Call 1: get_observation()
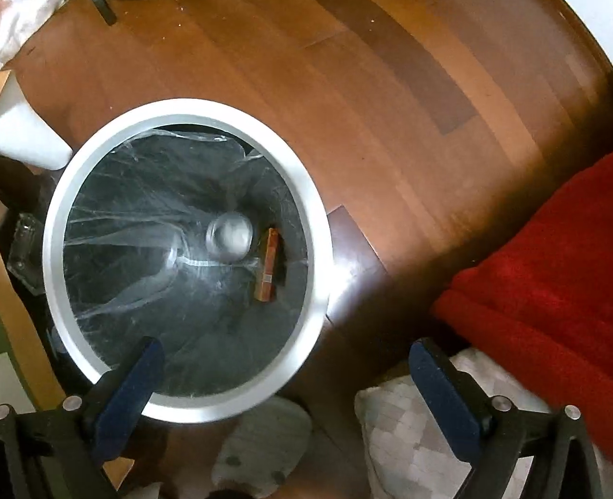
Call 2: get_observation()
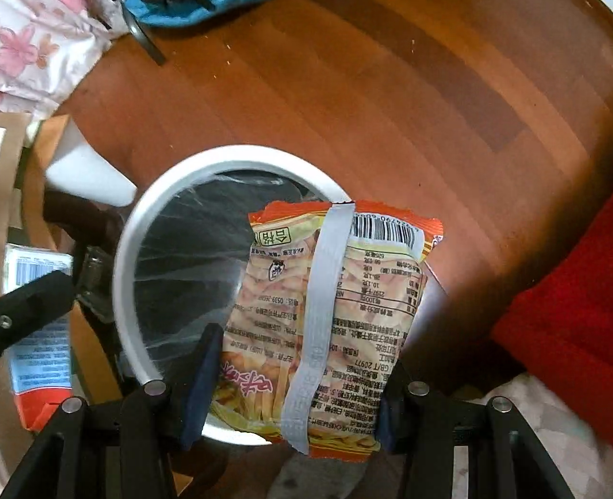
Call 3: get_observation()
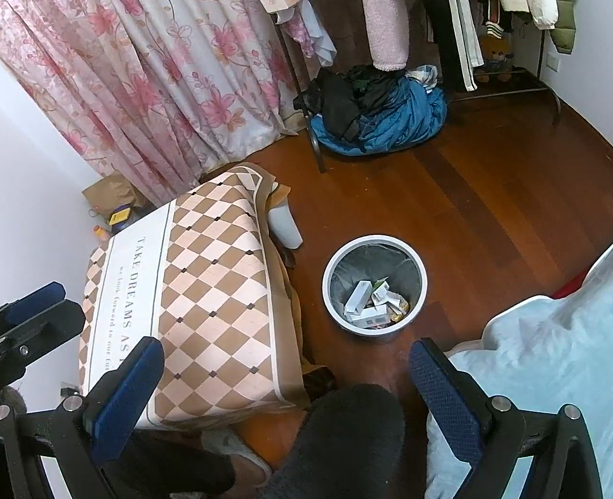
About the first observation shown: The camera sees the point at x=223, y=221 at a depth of 399 millimeters.
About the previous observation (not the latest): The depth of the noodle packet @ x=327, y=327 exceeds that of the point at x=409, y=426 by 23 millimeters.
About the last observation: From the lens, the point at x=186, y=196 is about 755 millimeters away.
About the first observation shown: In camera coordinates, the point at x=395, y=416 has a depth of 216 millimeters.
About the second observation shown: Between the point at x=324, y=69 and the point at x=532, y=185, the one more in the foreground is the point at x=532, y=185.
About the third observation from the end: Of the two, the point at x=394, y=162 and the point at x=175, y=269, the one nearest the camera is the point at x=175, y=269.
